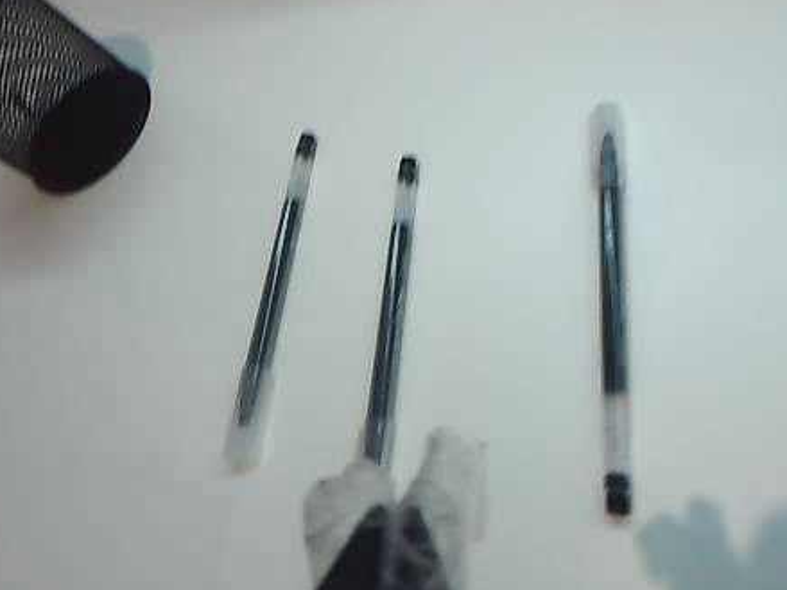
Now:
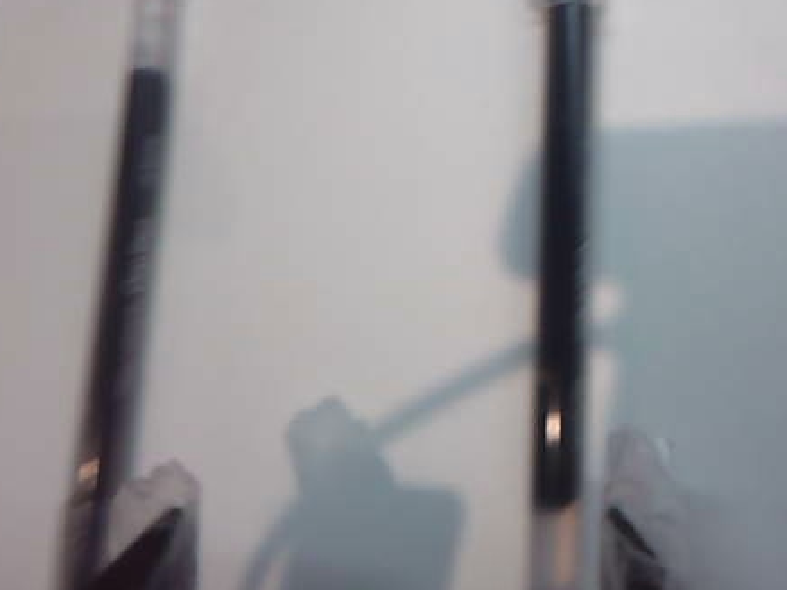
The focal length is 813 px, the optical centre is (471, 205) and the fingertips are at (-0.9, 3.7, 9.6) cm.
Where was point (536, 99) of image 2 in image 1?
[595, 230]
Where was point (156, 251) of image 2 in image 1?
[406, 306]
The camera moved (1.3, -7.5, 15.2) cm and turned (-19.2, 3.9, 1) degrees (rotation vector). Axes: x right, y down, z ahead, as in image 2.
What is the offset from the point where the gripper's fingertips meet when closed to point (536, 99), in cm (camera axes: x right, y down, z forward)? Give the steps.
Same point in image 1: (595, 230)
Lens distortion: small
Corrected for the turn = (595, 230) rotated by (19.2, -3.9, -1) degrees = (541, -51)
Parallax in y = -51 - 99 = -150 px
Pixels from centre = -51 - 205 = -256 px
Depth = (focal length * move down - pixels from centre * move ahead) / parallax = (813 * (-7.5) - (-256) * 15.2) / (-150) = (-6097.5 - (-3891.2)) / (-150) = -2206.3 / (-150) = 14.7 cm
Right of the camera = (x - centre x) * depth / focal length = (536 - 471) * 14.7 / 813 = 1.2 cm
Down from the camera = (y - centre y) * depth / focal length = (99 - 205) * 14.7 / 813 = -1.9 cm
Offset = (right, down, depth) - fingertips = (1.2, -1.9, 14.7) - (-0.9, 3.7, 9.6) = (2.1, -5.6, 5.1) cm
Between the fingers? no
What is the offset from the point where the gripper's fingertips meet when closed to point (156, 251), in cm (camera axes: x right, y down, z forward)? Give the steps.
Same point in image 1: (406, 306)
Lens distortion: small
Corrected for the turn = (406, 306) rotated by (19.2, -3.9, -1) degrees = (347, 32)
Parallax in y = 32 - 251 = -219 px
Pixels from centre = 32 - 205 = -173 px
Depth = (focal length * move down - pixels from centre * move ahead) / parallax = (813 * (-7.5) - (-173) * 15.2) / (-219) = (-6097.5 - (-2629.6)) / (-219) = -3467.9 / (-219) = 15.8 cm
Right of the camera = (x - centre x) * depth / focal length = (156 - 471) * 15.8 / 813 = -6.1 cm
Down from the camera = (y - centre y) * depth / focal length = (251 - 205) * 15.8 / 813 = 0.9 cm
Offset = (right, down, depth) - fingertips = (-6.1, 0.9, 15.8) - (-0.9, 3.7, 9.6) = (-5.2, -2.8, 6.2) cm
Between the fingers? no
